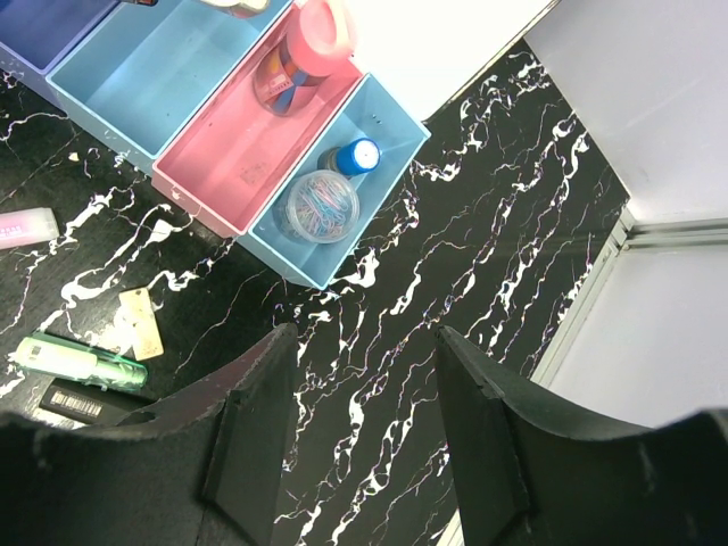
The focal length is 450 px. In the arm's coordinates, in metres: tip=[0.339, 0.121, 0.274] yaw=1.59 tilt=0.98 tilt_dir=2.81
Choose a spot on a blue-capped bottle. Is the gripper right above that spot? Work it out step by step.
Blue-capped bottle: at (353, 156)
Going straight down, the gripper lands at: (228, 309)
Error right in the picture ≈ 0.084 m
Error up in the picture ≈ 0.123 m
Picture right, in the arm's axes = (cos(yaw), sin(yaw)) = (cos(1.59), sin(1.59)) = (-0.019, 1.000)
Picture up, in the arm's axes = (-sin(yaw), cos(yaw)) = (-1.000, -0.019)
Move = error right × picture right + error up × picture up = 0.084 × (-0.019, 1.000) + 0.123 × (-1.000, -0.019) = (-0.125, 0.082) m
Target = tip + move = (0.339, 0.121) + (-0.125, 0.082) = (0.214, 0.203) m
Distance to move = √((-0.125)² + 0.082²) = 0.149 m
Lined up (within 0.02 m)? 0.149 ≥ 0.02, so no
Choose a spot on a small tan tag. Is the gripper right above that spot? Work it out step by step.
Small tan tag: at (141, 322)
Going straight down, the gripper lands at: (228, 309)
Error right in the picture ≈ -0.067 m
Error up in the picture ≈ -0.008 m
Picture right, in the arm's axes = (cos(yaw), sin(yaw)) = (cos(1.59), sin(1.59)) = (-0.019, 1.000)
Picture up, in the arm's axes = (-sin(yaw), cos(yaw)) = (-1.000, -0.019)
Move = error right × picture right + error up × picture up = -0.067 × (-0.019, 1.000) + (-0.008) × (-1.000, -0.019) = (0.009, -0.067) m
Target = tip + move = (0.339, 0.121) + (0.009, -0.067) = (0.348, 0.054) m
Distance to move = √(0.009² + (-0.067)²) = 0.068 m
Lined up (within 0.02 m)? 0.068 ≥ 0.02, so no
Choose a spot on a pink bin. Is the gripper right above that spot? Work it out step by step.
Pink bin: at (243, 154)
Going straight down, the gripper lands at: (228, 309)
Error right in the picture ≈ 0.011 m
Error up in the picture ≈ 0.134 m
Picture right, in the arm's axes = (cos(yaw), sin(yaw)) = (cos(1.59), sin(1.59)) = (-0.019, 1.000)
Picture up, in the arm's axes = (-sin(yaw), cos(yaw)) = (-1.000, -0.019)
Move = error right × picture right + error up × picture up = 0.011 × (-0.019, 1.000) + 0.134 × (-1.000, -0.019) = (-0.134, 0.008) m
Target = tip + move = (0.339, 0.121) + (-0.134, 0.008) = (0.205, 0.129) m
Distance to move = √((-0.134)² + 0.008²) = 0.134 m
Lined up (within 0.02 m)? 0.134 ≥ 0.02, so no
